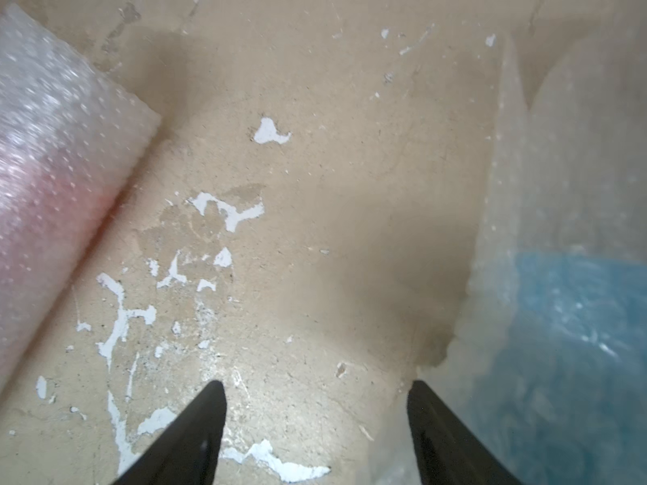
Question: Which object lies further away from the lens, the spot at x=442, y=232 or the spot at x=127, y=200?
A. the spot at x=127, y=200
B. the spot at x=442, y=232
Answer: A

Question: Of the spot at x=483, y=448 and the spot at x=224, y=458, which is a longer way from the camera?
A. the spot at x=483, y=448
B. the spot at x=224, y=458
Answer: B

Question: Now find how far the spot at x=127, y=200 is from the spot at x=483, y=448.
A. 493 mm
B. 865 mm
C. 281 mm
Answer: C

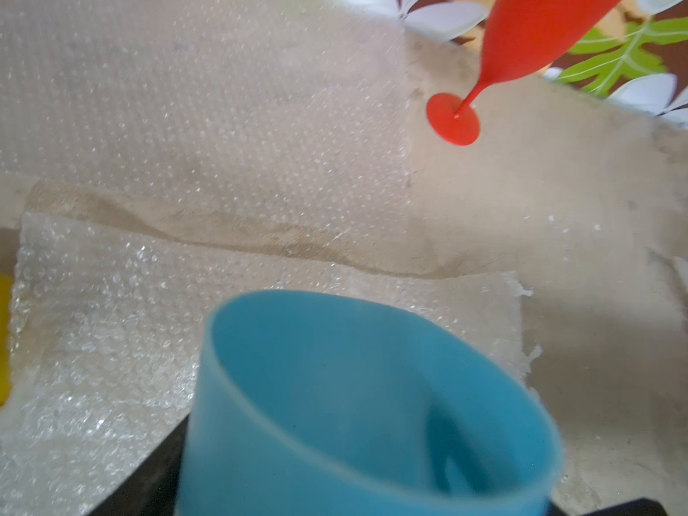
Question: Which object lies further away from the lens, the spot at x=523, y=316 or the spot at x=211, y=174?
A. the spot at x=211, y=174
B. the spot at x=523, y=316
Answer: B

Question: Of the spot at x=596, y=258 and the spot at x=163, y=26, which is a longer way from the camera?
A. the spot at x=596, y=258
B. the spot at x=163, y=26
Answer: A

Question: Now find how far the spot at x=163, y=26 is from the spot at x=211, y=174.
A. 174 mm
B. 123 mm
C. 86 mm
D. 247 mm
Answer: A

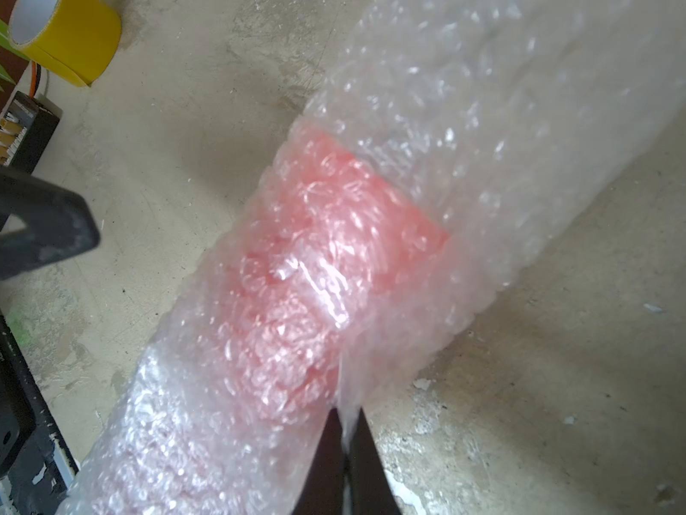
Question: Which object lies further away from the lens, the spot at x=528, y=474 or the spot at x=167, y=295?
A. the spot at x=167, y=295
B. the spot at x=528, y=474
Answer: A

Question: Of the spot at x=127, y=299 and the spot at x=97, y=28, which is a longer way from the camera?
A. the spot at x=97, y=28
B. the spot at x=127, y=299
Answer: A

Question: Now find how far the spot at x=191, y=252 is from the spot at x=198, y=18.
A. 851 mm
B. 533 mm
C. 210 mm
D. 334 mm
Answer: C

